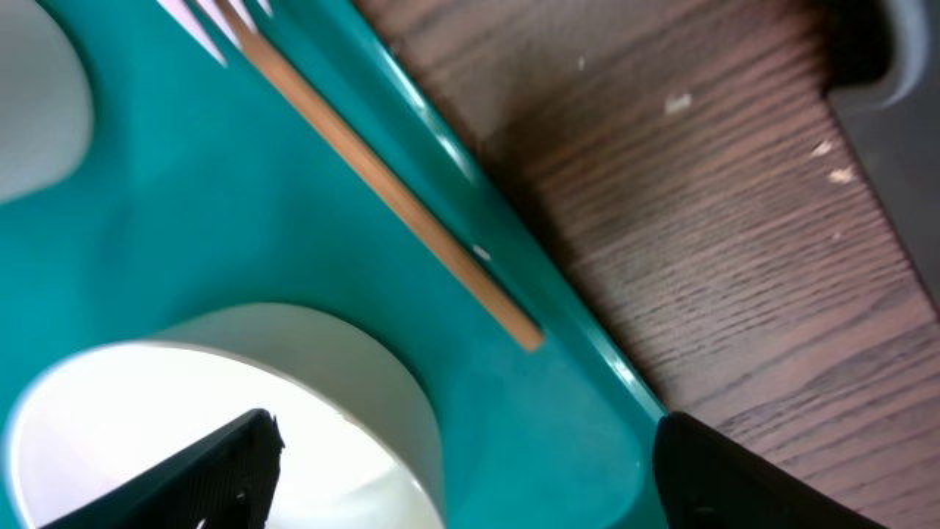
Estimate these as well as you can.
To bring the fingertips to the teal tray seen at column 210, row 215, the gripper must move 7.7 cm left, 2.5 cm up and 6.3 cm forward.
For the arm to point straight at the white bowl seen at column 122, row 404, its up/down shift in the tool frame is 2.2 cm down.
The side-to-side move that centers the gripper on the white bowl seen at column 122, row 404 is 9.8 cm left.
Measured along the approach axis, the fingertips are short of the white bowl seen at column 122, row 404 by 3.3 cm.
